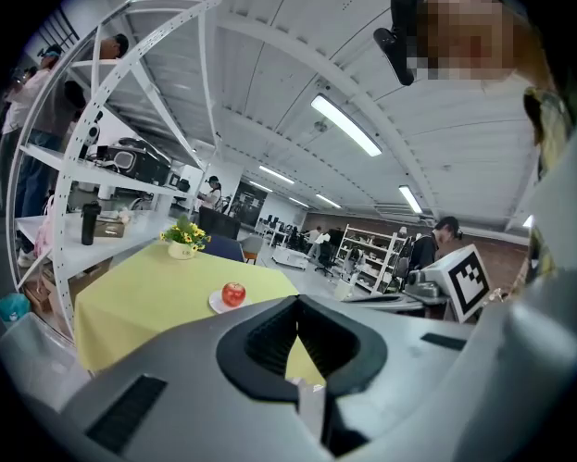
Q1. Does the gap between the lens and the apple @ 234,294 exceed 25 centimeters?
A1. yes

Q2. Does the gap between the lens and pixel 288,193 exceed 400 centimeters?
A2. yes

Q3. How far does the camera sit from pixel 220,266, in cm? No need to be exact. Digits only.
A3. 71

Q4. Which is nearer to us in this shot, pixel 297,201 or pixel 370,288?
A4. pixel 370,288

